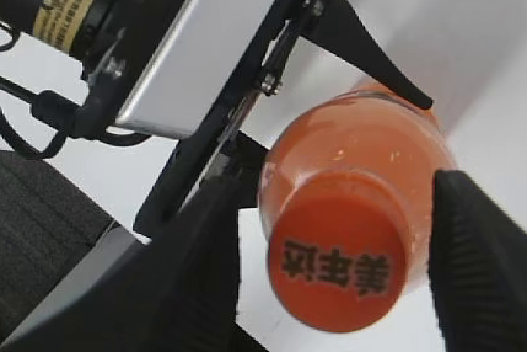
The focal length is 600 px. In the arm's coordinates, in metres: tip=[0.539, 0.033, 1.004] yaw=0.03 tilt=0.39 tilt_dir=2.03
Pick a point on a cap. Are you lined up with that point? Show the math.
Cap: at (338, 271)
Going straight down, the gripper lands at: (336, 219)
Gap right in the image ≈ 0.001 m
Gap up in the image ≈ -0.009 m
Image right, in the arm's axes = (cos(yaw), sin(yaw)) = (cos(0.03), sin(0.03)) = (1.000, 0.030)
Image up, in the arm's axes = (-sin(yaw), cos(yaw)) = (-0.030, 1.000)
Move = gap right * image right + gap up * image up = 0.001 * (1.000, 0.030) + (-0.009) * (-0.030, 1.000) = (0.001, -0.009) m
Target = tip + move = (0.539, 0.033) + (0.001, -0.009) = (0.540, 0.024) m
Distance to move = sqrt(0.001^2 + (-0.009)^2) = 0.009 m
Lined up (within 0.02 m)? 0.009 < 0.02, so yes
